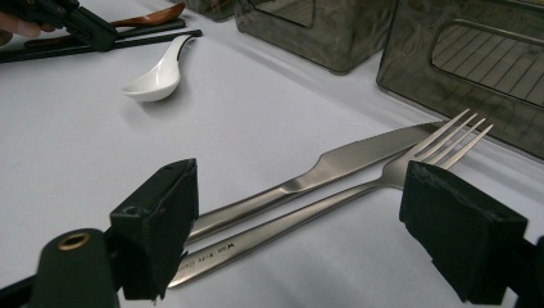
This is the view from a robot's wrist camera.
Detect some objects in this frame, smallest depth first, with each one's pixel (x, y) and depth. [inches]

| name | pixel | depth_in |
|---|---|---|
| silver metal fork | [434, 149] | 6.7 |
| silver metal knife | [336, 163] | 6.7 |
| silver metal knife | [344, 161] | 6.7 |
| transparent gray plastic container | [447, 58] | 8.3 |
| transparent gray plastic container | [338, 36] | 8.5 |
| white spoon | [159, 82] | 9.5 |

